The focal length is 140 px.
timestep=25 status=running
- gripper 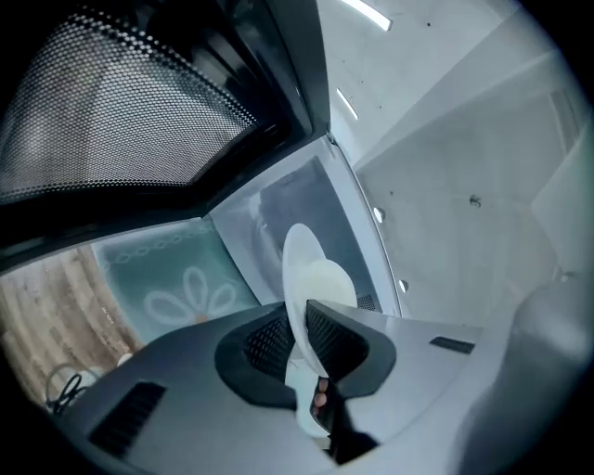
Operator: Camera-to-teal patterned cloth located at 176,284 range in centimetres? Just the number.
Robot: 14.5
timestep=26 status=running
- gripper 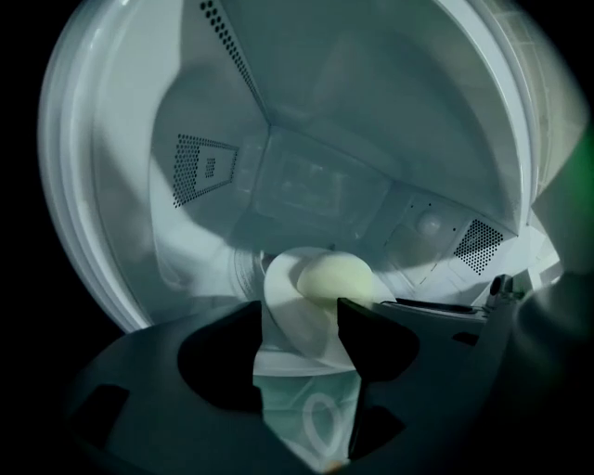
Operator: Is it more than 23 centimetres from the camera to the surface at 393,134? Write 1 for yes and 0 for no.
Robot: 0
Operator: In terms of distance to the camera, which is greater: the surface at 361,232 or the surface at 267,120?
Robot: surface at 361,232
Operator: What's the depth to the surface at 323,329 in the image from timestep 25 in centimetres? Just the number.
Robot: 7.9
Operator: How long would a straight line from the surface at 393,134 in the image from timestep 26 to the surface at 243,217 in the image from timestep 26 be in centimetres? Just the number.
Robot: 26.0
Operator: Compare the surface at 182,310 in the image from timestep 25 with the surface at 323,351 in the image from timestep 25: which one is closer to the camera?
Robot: surface at 323,351 in the image from timestep 25
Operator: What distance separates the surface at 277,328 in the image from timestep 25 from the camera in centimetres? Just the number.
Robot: 7.9
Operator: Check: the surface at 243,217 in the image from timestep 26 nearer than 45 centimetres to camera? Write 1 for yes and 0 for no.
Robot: 1
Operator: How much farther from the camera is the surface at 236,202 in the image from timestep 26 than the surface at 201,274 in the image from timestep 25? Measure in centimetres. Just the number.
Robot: 3.2
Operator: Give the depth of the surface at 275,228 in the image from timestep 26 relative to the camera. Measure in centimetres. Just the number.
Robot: 26.0
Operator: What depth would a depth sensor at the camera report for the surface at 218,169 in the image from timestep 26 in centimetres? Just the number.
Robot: 14.3
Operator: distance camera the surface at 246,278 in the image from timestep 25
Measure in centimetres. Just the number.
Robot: 25.8
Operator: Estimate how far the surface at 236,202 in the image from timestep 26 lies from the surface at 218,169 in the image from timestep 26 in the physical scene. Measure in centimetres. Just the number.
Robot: 7.9
